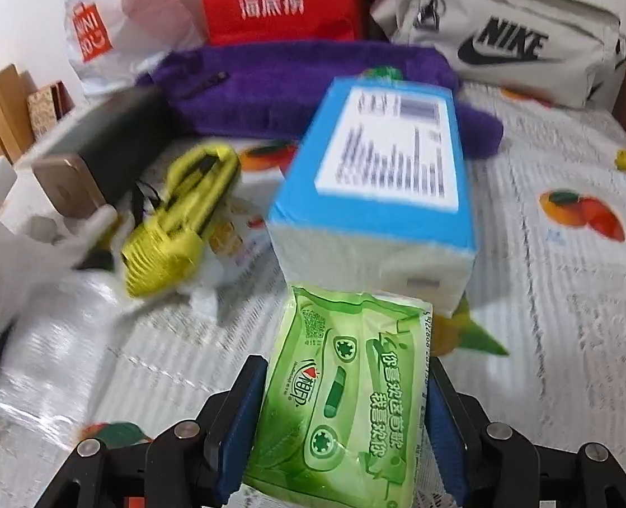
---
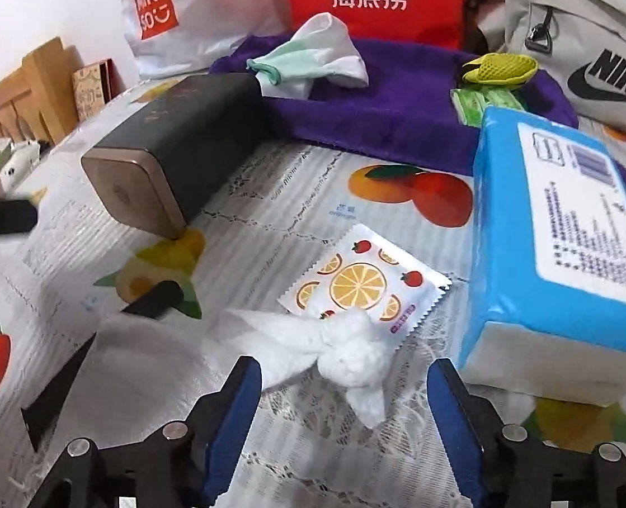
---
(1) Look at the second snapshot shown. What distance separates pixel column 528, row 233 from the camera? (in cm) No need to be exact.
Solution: 11 centimeters
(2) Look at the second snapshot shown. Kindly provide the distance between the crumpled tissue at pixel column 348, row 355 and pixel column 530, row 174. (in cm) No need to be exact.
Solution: 11 centimeters
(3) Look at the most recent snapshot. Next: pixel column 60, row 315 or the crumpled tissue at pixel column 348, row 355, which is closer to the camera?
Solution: the crumpled tissue at pixel column 348, row 355
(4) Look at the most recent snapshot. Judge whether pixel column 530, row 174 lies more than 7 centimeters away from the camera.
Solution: yes
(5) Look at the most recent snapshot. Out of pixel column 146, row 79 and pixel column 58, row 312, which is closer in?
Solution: pixel column 58, row 312
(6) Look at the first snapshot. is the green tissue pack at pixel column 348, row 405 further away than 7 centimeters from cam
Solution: yes
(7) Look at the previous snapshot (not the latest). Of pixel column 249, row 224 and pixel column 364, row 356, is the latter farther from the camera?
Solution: no
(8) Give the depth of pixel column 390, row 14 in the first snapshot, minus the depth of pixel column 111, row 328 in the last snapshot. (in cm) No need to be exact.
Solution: 21 centimeters
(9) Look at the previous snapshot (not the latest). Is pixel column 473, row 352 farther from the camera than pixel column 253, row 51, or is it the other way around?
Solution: pixel column 253, row 51
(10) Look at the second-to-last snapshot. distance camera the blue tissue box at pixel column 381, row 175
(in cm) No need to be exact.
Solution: 15 centimeters
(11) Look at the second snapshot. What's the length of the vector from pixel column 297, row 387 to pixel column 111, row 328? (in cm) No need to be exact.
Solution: 11 centimeters
